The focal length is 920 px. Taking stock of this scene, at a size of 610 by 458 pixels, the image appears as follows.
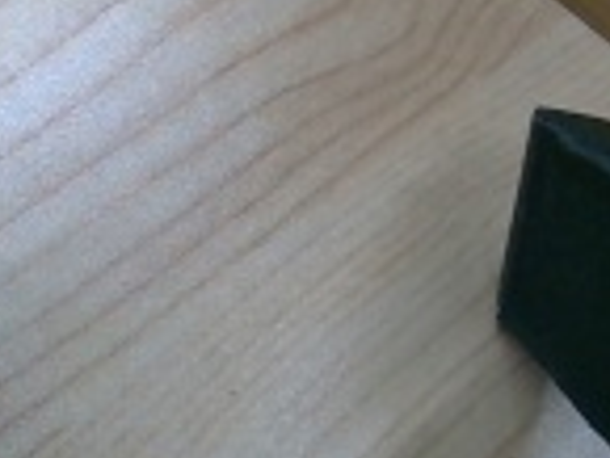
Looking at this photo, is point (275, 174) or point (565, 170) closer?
point (565, 170)

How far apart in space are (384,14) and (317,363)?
0.047 meters

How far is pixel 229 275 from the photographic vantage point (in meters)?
0.103

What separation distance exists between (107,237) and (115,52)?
0.081 feet

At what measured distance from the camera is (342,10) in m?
0.120

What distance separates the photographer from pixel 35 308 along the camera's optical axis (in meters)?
0.097

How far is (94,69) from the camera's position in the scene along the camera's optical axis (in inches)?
4.30

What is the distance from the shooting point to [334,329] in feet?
0.339

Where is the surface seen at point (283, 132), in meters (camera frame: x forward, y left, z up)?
(0.111, 0.003, 0.012)

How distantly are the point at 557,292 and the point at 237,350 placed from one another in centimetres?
3.2

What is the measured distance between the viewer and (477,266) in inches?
4.32

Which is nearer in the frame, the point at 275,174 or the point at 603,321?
the point at 603,321

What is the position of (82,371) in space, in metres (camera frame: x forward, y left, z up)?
(0.095, 0.024, -0.015)

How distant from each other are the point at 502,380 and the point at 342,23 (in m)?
0.047

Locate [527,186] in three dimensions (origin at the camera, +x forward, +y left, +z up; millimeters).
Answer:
(94, -21, 4)

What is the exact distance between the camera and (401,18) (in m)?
0.121

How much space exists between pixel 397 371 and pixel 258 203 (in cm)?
2.4

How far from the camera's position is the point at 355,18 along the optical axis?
120mm

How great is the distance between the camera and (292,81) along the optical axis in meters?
0.114

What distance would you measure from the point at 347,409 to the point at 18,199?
0.043m
